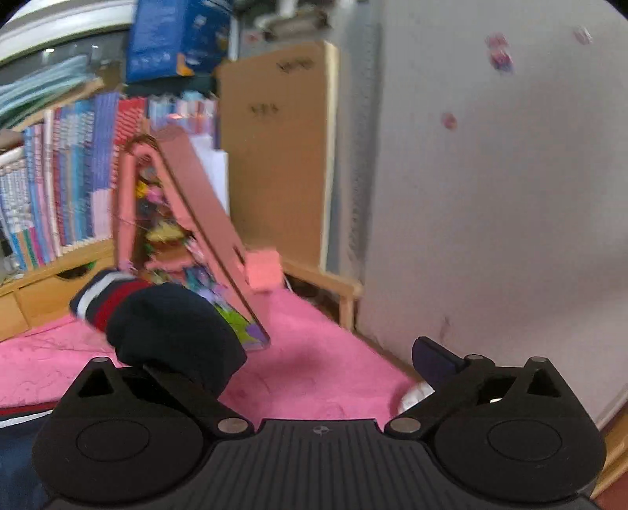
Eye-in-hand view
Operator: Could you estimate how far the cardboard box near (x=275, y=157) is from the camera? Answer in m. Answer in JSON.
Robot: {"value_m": 0.300}
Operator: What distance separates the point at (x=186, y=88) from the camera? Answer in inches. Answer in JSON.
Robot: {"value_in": 12.7}
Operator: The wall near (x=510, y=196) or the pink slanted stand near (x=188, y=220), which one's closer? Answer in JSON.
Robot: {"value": "wall"}
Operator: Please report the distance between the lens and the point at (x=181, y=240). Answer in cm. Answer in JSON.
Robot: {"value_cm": 24.6}
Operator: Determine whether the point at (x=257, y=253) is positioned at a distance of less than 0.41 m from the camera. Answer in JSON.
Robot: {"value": true}
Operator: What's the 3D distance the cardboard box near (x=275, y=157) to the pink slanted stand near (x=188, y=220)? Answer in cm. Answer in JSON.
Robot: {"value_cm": 12.3}
